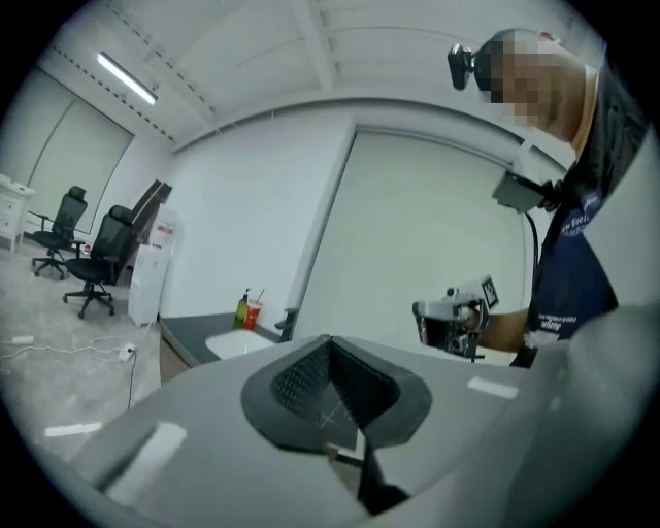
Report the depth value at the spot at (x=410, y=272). Approx. 87.0 centimetres
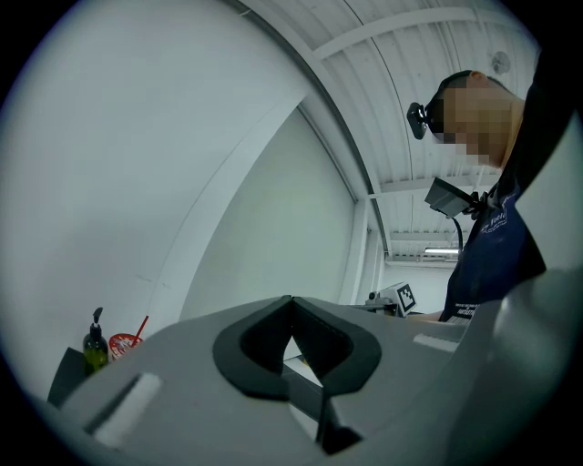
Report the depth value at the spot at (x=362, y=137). Approx. 116.6 centimetres
